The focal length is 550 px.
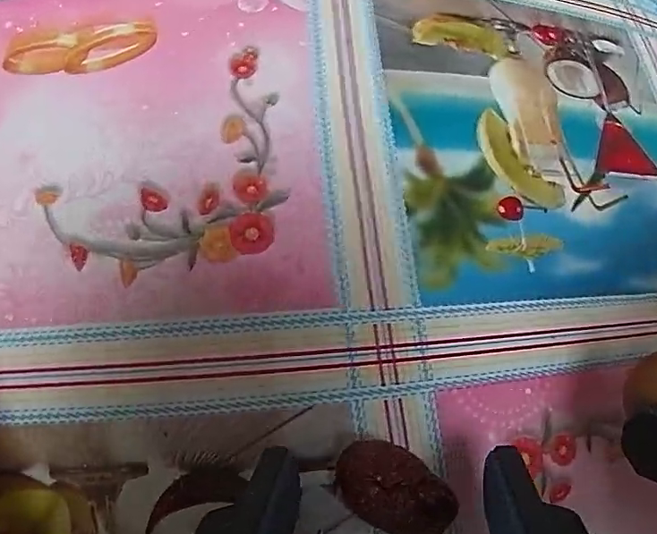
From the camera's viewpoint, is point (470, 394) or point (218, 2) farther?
point (218, 2)

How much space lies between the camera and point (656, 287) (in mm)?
163

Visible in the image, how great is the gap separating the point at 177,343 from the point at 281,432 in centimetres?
3.4

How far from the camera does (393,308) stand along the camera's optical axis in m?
0.145

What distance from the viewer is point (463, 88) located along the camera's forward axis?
0.585ft

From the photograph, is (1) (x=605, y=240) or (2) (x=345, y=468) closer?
(2) (x=345, y=468)

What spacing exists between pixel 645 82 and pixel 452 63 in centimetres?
9.6

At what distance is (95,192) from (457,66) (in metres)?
0.126

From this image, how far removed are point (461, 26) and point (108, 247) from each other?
0.146m

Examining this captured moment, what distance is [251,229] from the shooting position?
0.147m

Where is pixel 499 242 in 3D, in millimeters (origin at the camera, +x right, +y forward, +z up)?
(50, 158, 8)

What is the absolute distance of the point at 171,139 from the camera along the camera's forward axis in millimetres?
152

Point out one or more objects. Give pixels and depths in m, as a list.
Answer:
- red date [396, 504]: 0.118 m
- table [149, 233]: 0.141 m

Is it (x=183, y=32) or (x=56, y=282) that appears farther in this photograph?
(x=183, y=32)

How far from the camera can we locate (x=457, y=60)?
0.183 metres

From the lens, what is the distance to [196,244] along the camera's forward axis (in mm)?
143

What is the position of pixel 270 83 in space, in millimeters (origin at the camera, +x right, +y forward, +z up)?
(-19, 165, 57)

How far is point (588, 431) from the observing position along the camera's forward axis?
14.0 centimetres
